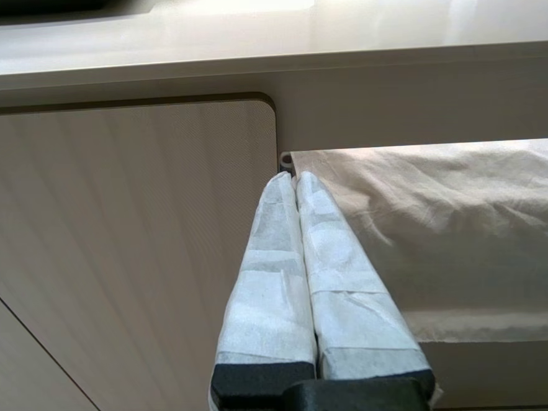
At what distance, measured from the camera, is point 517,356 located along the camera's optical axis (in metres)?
0.77

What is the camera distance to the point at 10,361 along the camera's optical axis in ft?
2.32

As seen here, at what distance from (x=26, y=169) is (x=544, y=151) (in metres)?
0.79

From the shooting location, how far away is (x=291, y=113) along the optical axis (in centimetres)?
39.6

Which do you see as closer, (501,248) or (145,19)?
(145,19)

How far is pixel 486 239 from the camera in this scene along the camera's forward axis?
0.68m

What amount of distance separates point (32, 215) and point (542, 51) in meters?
0.54

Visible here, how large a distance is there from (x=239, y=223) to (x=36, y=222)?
24.0 cm

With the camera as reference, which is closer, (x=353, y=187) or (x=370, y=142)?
(x=370, y=142)

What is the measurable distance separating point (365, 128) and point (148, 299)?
38.3cm

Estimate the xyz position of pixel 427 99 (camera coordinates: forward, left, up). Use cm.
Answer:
(38.9, -14.5, 10.1)

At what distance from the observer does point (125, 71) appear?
35.2cm

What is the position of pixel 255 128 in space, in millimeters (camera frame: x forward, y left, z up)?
(388, 18, 73)

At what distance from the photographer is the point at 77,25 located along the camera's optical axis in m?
0.43

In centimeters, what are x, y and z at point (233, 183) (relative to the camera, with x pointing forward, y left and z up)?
(43.2, 4.3, 2.3)

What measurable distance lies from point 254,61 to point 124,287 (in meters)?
0.37

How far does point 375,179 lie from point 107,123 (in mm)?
452

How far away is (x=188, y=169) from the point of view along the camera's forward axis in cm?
41.7

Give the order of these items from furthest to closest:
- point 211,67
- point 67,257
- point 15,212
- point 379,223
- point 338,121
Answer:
1. point 379,223
2. point 67,257
3. point 15,212
4. point 338,121
5. point 211,67

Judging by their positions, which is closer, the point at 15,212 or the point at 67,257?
the point at 15,212

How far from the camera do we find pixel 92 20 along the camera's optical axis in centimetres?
44.4

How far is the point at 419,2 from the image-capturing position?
441 mm

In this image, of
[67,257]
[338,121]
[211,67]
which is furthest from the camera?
[67,257]
